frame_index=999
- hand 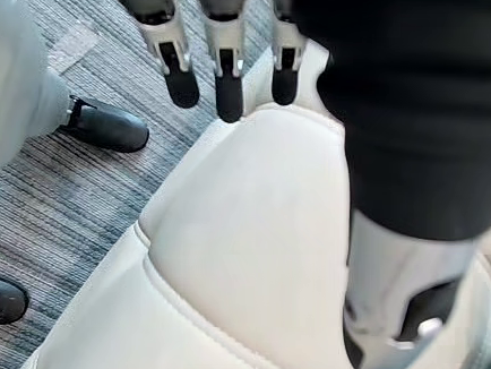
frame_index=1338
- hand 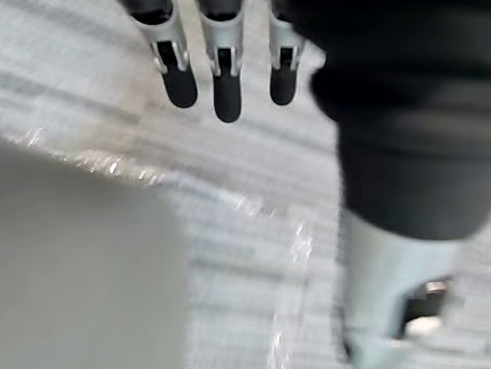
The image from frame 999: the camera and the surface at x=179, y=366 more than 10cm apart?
yes
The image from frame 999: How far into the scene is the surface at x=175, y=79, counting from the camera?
It's about 16.9cm away.
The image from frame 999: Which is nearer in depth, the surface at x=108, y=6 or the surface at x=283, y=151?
It's the surface at x=283, y=151.
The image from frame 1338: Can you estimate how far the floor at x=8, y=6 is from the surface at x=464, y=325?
Just about 112.2cm.
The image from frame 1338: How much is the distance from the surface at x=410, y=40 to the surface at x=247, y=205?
Straight line: 59.0cm.
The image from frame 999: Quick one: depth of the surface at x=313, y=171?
That's 28.8cm.
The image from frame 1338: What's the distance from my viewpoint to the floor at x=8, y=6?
Maybe 51.1cm.
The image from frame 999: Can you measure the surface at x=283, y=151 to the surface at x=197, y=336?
Estimated: 16.2cm.
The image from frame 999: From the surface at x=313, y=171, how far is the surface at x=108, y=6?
Around 48.8cm, point to point.
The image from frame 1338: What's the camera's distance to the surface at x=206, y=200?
Approximately 60.8cm.
